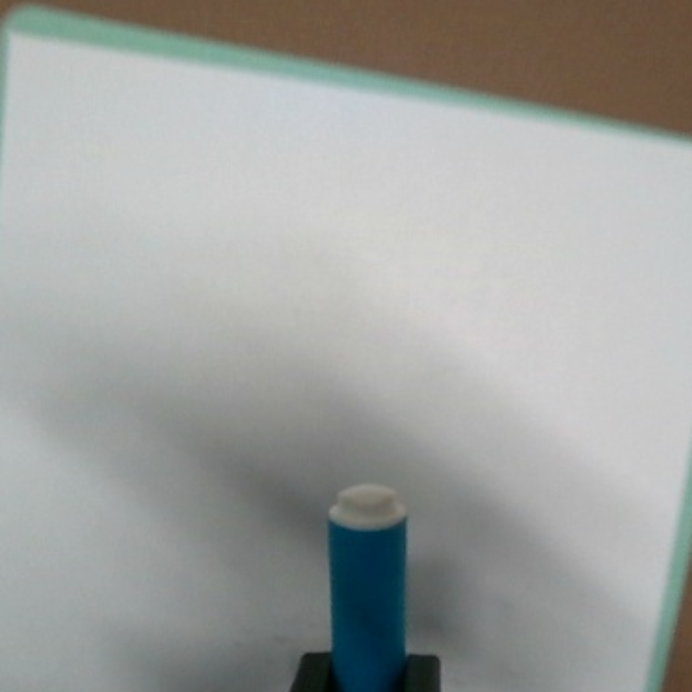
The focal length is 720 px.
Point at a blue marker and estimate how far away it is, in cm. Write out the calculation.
Pixel: (369, 516)
Edge pixels: (337, 683), (399, 683)
Size in pixels = 399 − 337 = 62 px
Real size ≈ 1.3 cm
Depth = focal length × real size ÷ size in pixels = 720 × 1.3 ÷ 62 = 15.1 cm
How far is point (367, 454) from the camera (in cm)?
21.6
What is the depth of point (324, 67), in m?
0.203
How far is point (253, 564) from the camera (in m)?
0.218
